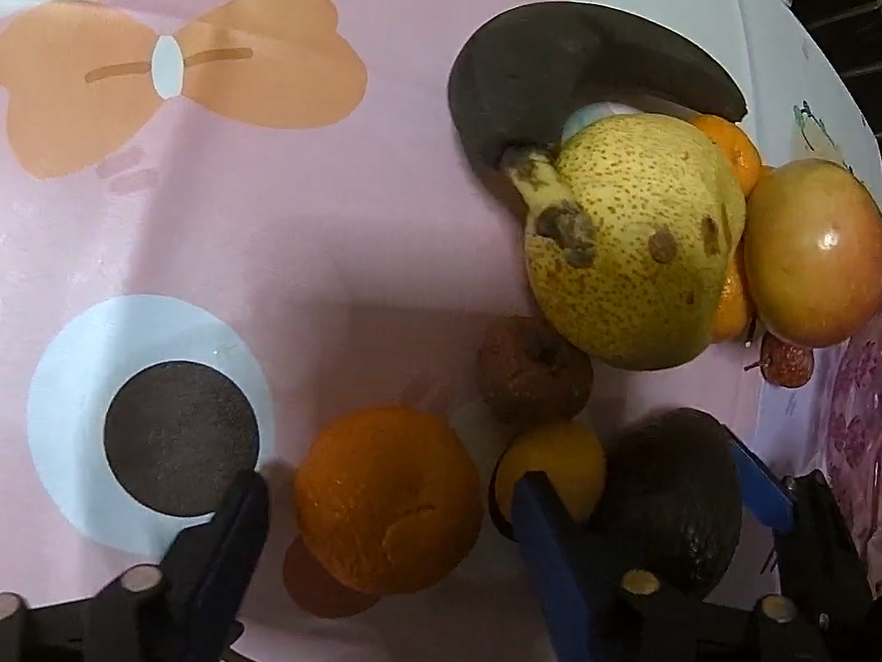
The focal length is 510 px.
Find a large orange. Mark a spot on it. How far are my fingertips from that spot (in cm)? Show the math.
Where the fingertips would meet: at (384, 486), depth ≈ 13.1 cm
Large orange: at (389, 500), depth ≈ 10.3 cm
Forward = object depth - fingertip depth = 10.3 - 13.1 = -2.8 cm
Right of the fingertips ≈ 0.1 cm
Down from the fingertips ≈ -0.5 cm
Distance = √(forward² + right² + down²) = √((-2.8)² + 0.1² + (-0.5)²) = 2.8 cm
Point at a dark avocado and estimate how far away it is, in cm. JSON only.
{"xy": [671, 496], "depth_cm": 12.4}
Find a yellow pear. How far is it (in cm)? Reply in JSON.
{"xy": [653, 197], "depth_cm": 9.2}
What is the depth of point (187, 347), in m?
0.120
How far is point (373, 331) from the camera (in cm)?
13.6
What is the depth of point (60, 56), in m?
0.100
